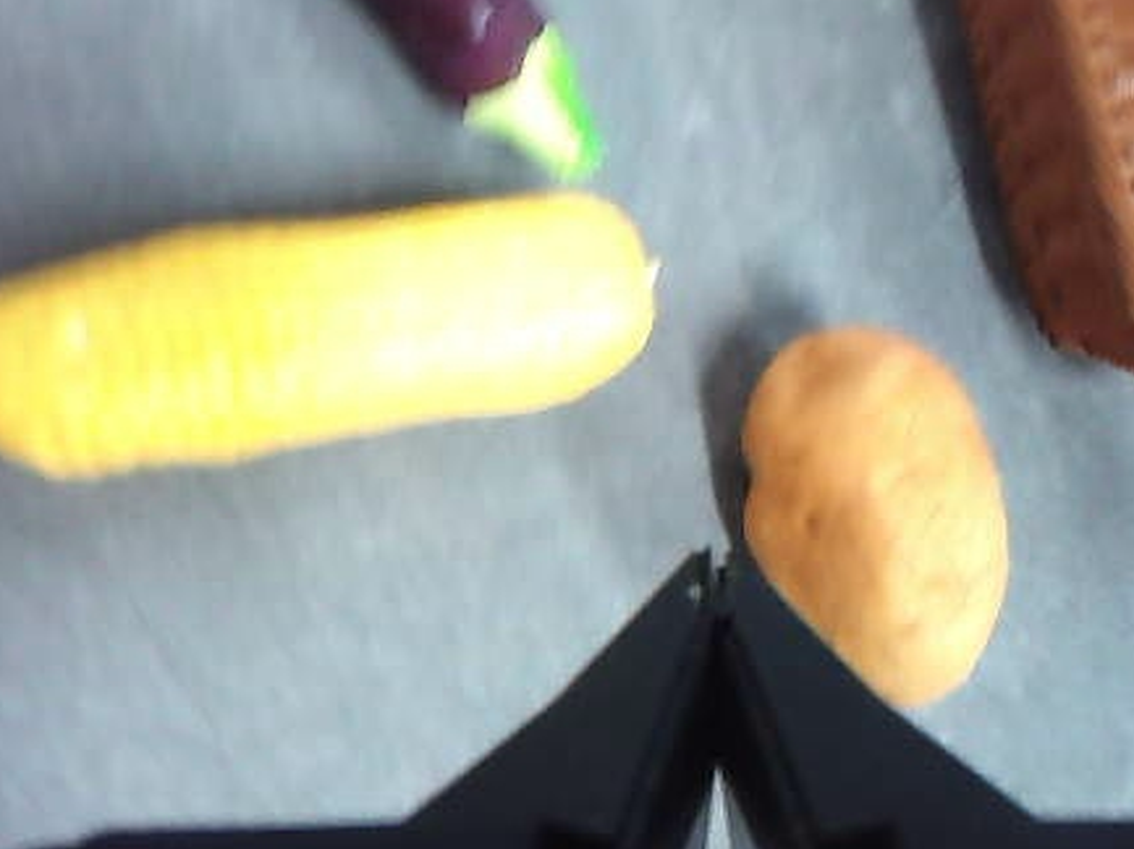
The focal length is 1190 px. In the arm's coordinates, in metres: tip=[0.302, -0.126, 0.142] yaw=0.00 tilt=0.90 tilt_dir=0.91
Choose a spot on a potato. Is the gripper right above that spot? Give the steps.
Potato: at (876, 509)
Spot straight below the gripper: (304, 657)
Gap right in the picture ≈ 0.110 m
Gap up in the picture ≈ 0.032 m
Picture right, in the arm's axes = (cos(yaw), sin(yaw)) = (cos(0.00), sin(0.00)) = (1.000, 0.000)
Picture up, in the arm's axes = (-sin(yaw), cos(yaw)) = (0.000, 1.000)
Move = gap right × picture right + gap up × picture up = 0.110 × (1.000, 0.000) + 0.032 × (0.000, 1.000) = (0.110, 0.032) m
New position = tip + move = (0.302, -0.126) + (0.110, 0.032) = (0.412, -0.094) m
Length of the move = √(0.110² + 0.032²) = 0.115 m
Lined up (within 0.02 m)? 0.115 ≥ 0.02, so no
